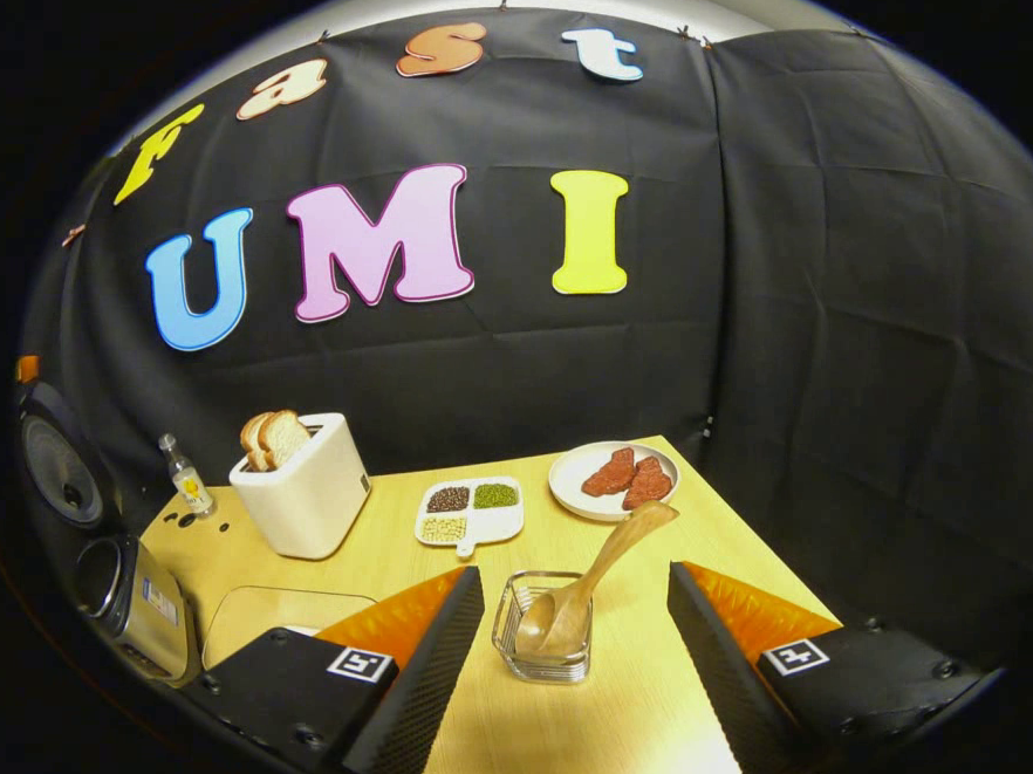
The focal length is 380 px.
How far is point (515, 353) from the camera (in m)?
0.736
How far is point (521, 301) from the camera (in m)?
0.707
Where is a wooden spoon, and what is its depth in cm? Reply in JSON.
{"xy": [615, 549], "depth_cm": 25.8}
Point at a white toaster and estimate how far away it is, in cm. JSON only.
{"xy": [305, 491], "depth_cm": 37.8}
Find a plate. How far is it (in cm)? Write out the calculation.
Pixel: (574, 491)
Endpoints: (549, 482), (677, 482)
Apparent size = 677 − 549 = 128 px
Real size ≈ 19.4 cm
Depth = focal length × real size ÷ apparent size = 380 × 19.4 ÷ 128 = 57.6 cm
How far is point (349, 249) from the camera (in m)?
0.553
